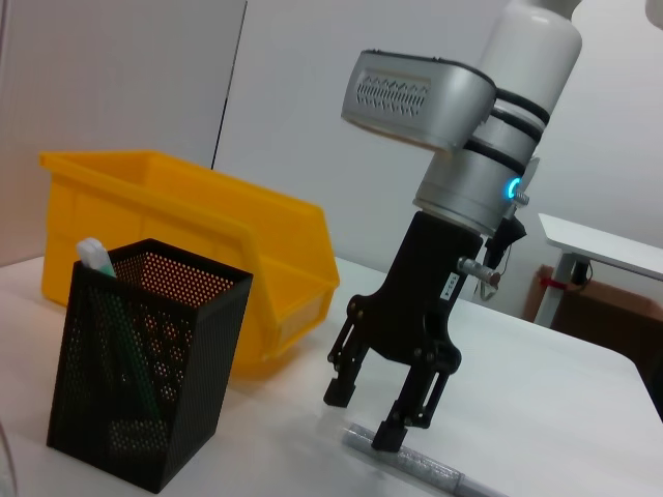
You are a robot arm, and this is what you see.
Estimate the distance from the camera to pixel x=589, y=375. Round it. 67 cm or so.
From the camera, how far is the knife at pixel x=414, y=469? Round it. Estimated at 41 cm.
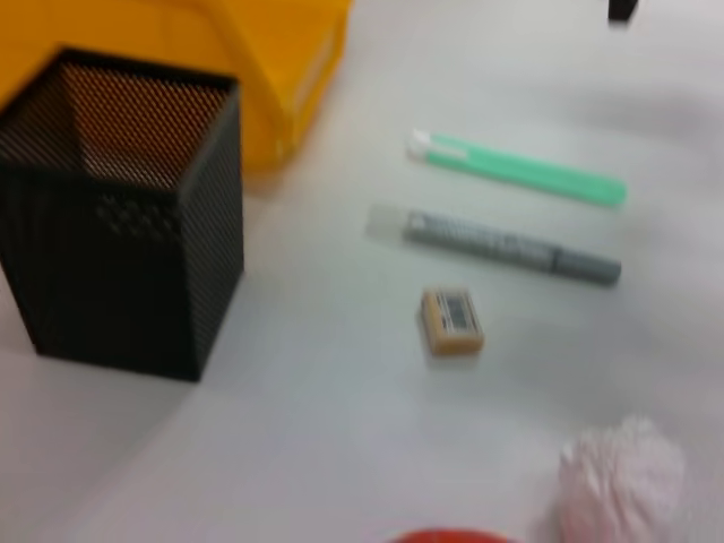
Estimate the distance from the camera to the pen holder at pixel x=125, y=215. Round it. 22 cm or so.
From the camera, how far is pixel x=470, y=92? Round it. Estimated at 47 cm.
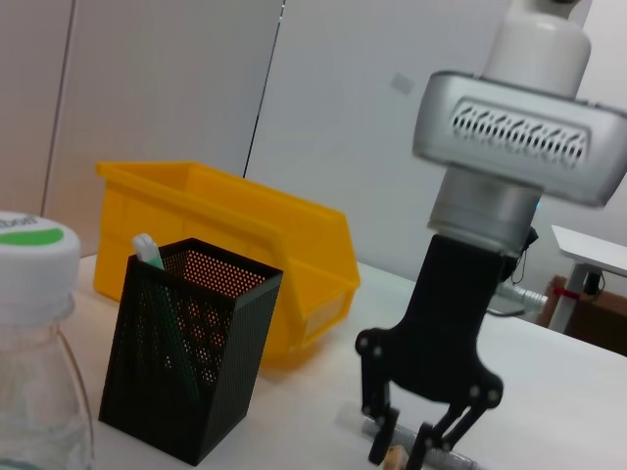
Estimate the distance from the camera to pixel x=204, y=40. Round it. 73 cm or so.
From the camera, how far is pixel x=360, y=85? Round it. Estimated at 87 cm.
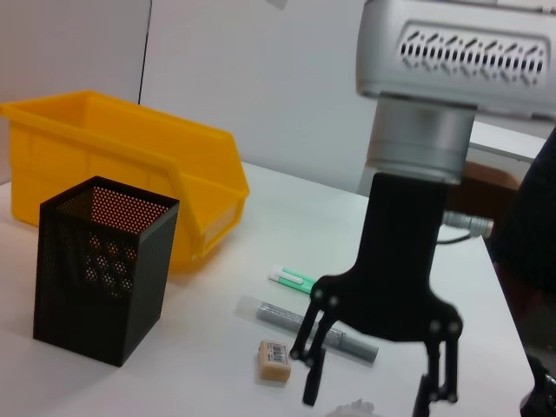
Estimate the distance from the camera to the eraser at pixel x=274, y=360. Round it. 41 cm or so.
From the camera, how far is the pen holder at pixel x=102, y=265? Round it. Estimated at 36 cm.
